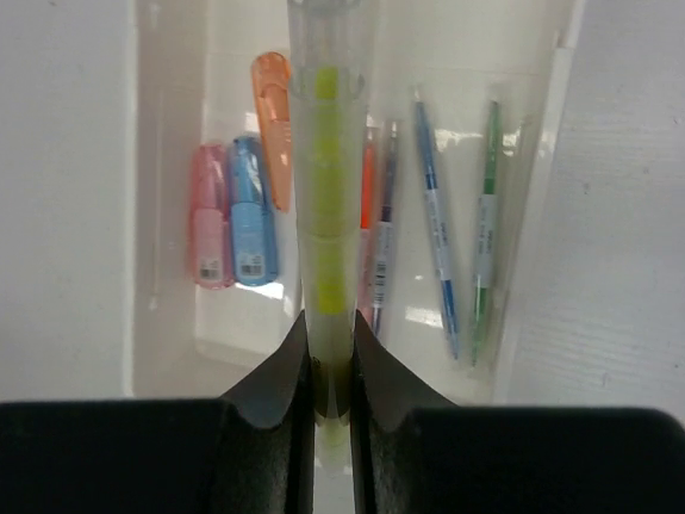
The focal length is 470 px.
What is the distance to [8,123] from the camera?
316mm

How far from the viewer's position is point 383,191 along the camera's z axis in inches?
9.88

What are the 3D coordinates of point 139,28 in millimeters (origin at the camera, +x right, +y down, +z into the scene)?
(-95, -107, 216)

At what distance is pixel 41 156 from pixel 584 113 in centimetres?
33.5

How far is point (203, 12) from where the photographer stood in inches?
10.09

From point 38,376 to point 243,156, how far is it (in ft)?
0.823

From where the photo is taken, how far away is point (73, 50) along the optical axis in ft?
0.955

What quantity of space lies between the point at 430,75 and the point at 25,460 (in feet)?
0.784

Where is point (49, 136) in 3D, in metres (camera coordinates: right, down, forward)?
(-0.197, -0.081, 0.309)

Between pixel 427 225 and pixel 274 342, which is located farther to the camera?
pixel 274 342

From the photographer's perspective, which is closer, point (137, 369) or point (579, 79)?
point (579, 79)

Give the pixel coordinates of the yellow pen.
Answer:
(327,174)

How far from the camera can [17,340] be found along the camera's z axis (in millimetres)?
355

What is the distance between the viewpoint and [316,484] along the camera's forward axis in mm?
310

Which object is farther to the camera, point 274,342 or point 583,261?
point 274,342

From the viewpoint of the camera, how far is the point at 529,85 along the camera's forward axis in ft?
0.731

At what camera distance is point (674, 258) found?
9.07 inches

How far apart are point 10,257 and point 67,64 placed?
0.485 ft
